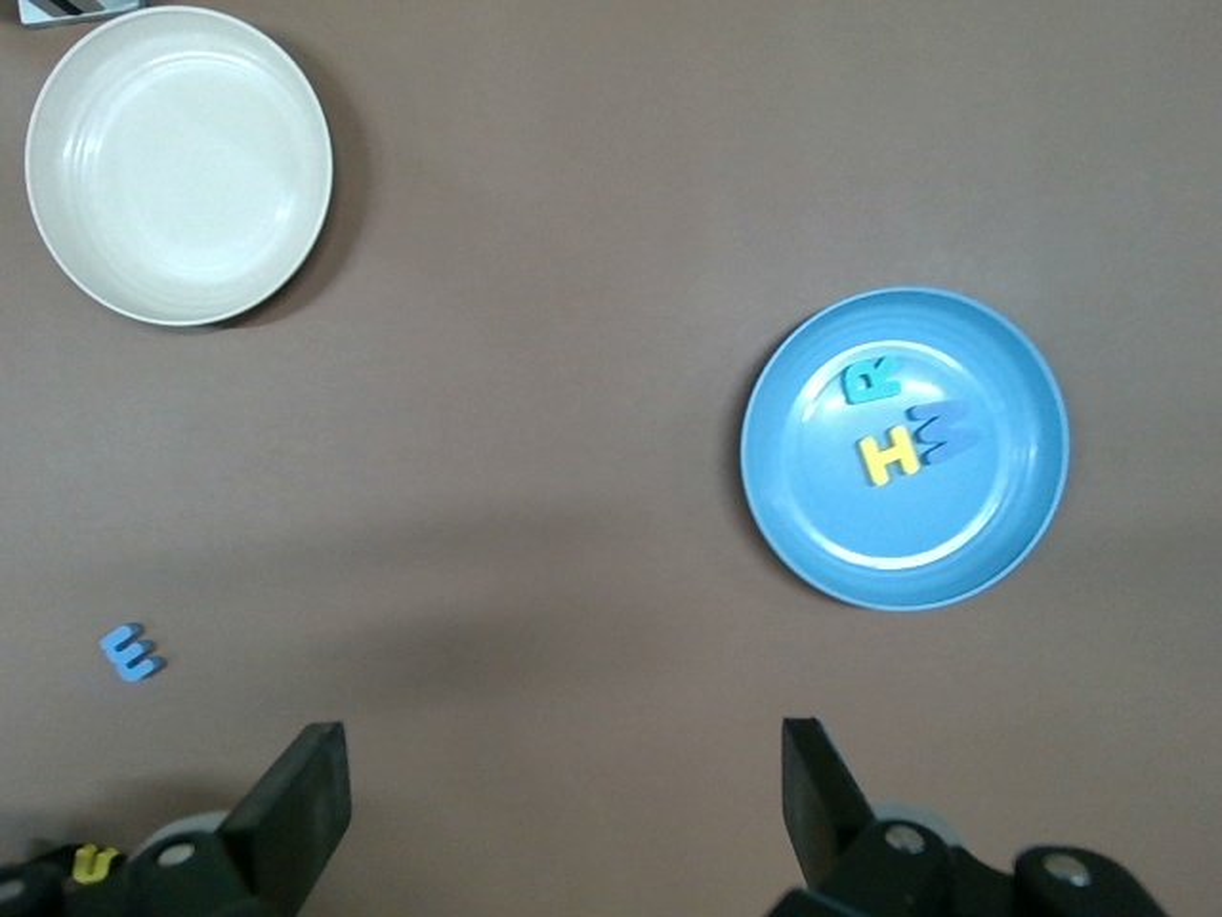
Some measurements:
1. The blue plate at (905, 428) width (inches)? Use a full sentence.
From the image, the width of the blue plate at (905, 428) is estimated at 7.8 in.
